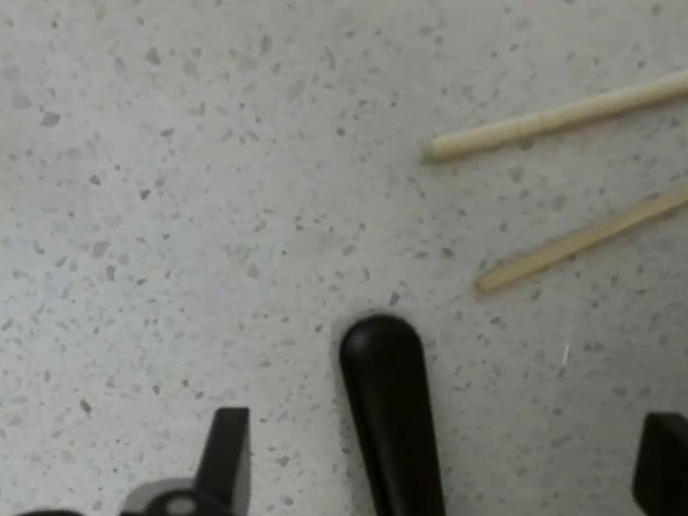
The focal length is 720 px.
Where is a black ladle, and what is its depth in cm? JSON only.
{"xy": [402, 452], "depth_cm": 21.5}
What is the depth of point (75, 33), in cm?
17.9
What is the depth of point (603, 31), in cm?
18.0
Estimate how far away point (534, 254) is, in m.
0.200
